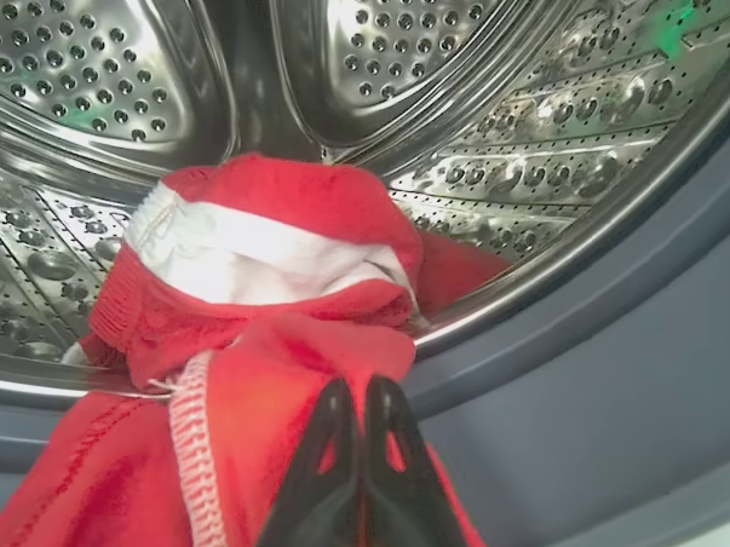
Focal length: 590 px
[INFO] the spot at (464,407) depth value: 15.5cm
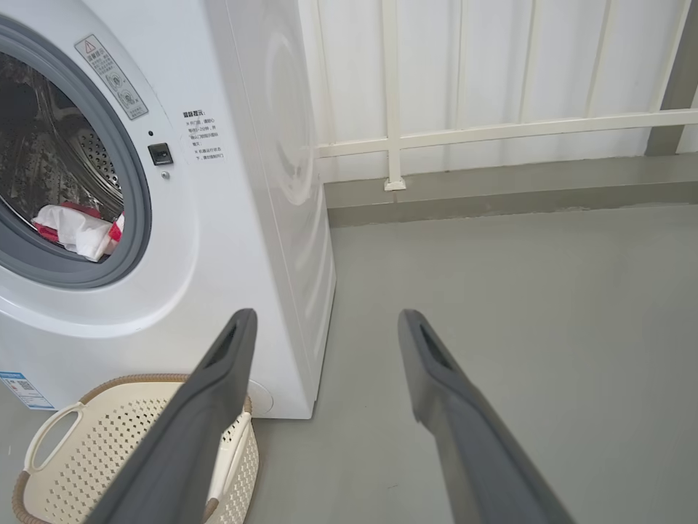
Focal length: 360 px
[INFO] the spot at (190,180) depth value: 38.0cm
